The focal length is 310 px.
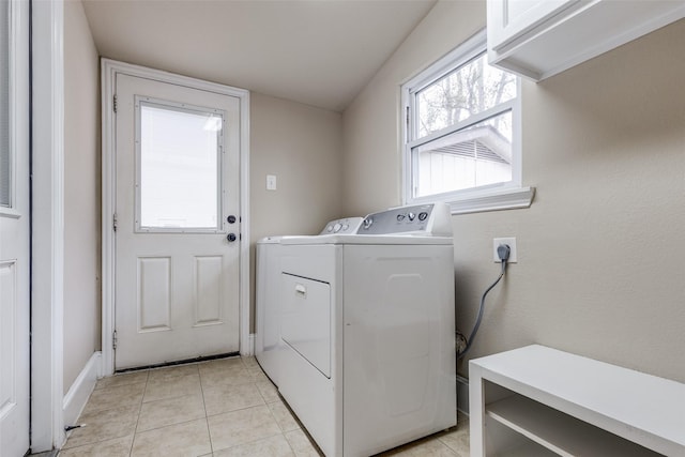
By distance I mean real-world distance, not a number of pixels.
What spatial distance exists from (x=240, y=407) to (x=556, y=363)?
4.65 ft

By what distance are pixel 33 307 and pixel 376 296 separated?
4.32 feet

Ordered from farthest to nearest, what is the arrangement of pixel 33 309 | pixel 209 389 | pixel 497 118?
pixel 209 389 > pixel 497 118 > pixel 33 309

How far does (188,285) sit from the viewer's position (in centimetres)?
218

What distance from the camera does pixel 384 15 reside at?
1824 millimetres

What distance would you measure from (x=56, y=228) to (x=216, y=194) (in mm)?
1100

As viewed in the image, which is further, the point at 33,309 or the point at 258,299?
the point at 258,299

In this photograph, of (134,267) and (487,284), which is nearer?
(487,284)

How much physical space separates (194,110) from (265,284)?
134 cm

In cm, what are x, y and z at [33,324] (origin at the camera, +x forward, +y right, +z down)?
(121, -118, 37)

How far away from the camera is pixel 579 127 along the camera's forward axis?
1146 millimetres

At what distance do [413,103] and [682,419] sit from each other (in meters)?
1.84

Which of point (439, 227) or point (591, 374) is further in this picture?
point (439, 227)

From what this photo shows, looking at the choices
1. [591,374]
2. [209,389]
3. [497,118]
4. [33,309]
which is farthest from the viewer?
[209,389]

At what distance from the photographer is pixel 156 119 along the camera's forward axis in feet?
7.03

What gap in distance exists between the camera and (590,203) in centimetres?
111

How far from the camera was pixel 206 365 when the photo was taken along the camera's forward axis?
214cm

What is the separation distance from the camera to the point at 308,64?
85.9 inches

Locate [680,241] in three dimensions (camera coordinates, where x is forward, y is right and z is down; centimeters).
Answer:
(91, 97, 4)

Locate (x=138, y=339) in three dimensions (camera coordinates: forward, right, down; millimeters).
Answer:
(2045, -1325, 723)

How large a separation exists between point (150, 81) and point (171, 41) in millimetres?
374

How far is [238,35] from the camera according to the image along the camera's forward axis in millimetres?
1899

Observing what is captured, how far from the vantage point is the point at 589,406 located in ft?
2.59
